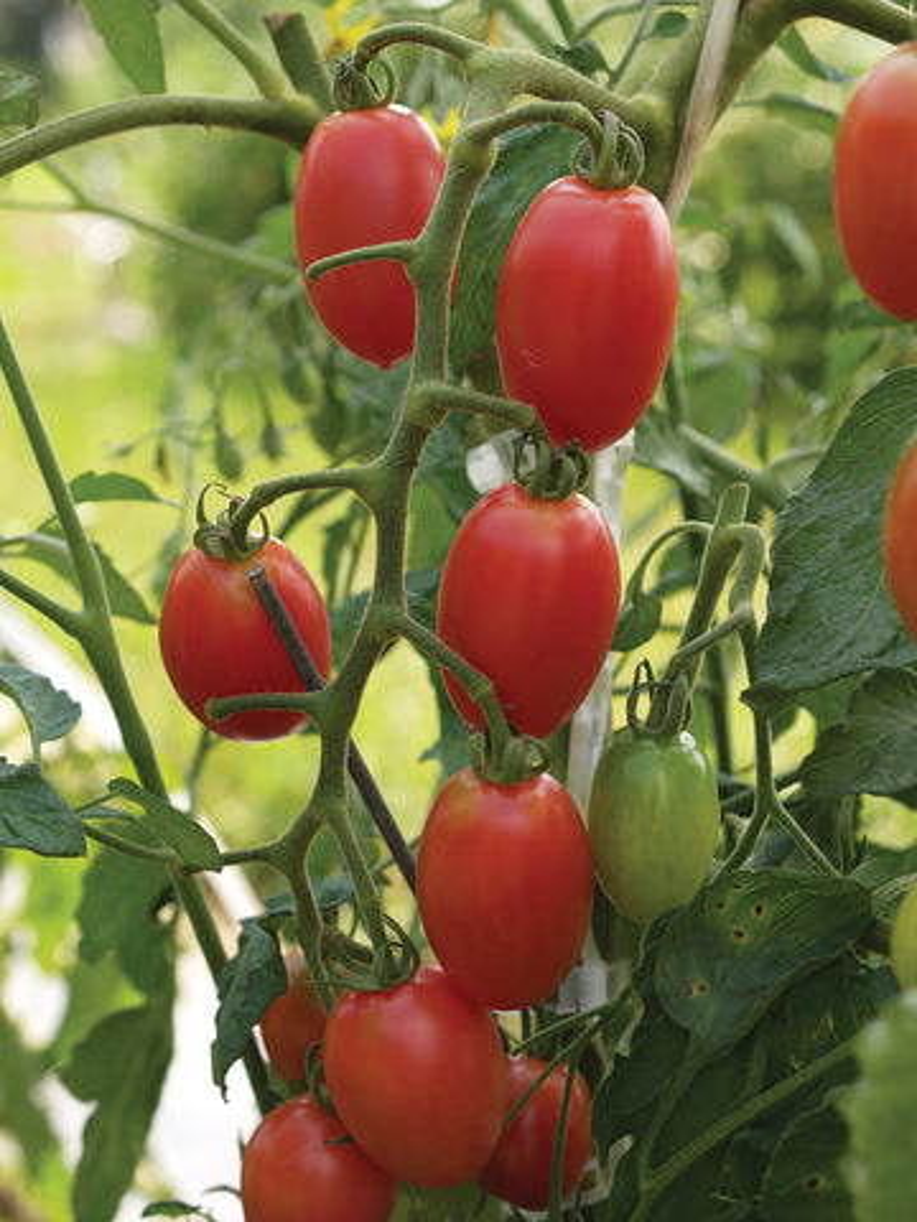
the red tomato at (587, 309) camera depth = 37.5 centimetres
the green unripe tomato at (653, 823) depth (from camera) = 39.8 centimetres
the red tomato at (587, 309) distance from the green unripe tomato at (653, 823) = 9.0 centimetres
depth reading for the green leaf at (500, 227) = 43.3 centimetres
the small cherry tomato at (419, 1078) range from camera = 40.1 centimetres
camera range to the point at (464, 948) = 39.4 centimetres
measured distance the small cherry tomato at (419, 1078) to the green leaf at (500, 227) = 15.7 centimetres
